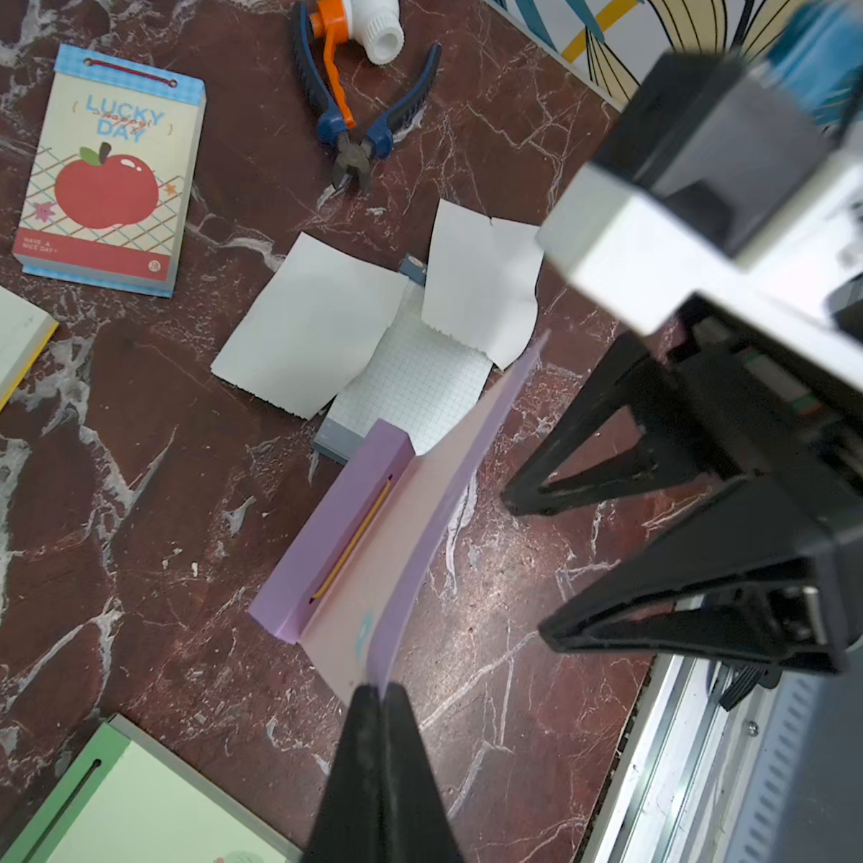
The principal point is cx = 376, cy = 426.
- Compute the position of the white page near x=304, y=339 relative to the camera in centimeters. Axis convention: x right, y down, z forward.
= (-4.9, -5.7, 32.5)
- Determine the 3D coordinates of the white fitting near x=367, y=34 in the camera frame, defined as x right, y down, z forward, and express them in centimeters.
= (-0.8, -27.9, 36.4)
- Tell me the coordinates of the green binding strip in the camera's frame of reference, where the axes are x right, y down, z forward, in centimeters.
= (-14.7, 16.1, 26.3)
